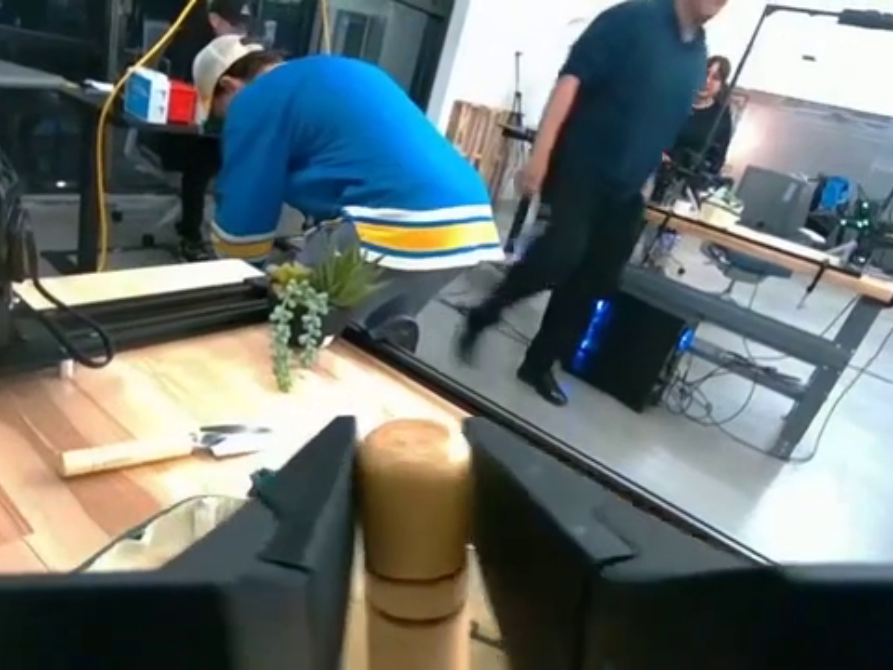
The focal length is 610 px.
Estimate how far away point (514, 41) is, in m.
4.604
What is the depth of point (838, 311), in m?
2.656
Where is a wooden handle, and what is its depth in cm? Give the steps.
Pixel: (95, 458)
Edge pixels: (57, 466), (195, 441)
Span in the image = √((195 − 57)² + (466 − 441)²) = 140 px
Actual span ≈ 9.8 cm
Distance = focal length × actual span / span in the image = 610 × 9.8 / 140 = 42.7 cm
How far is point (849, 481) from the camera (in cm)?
251.4
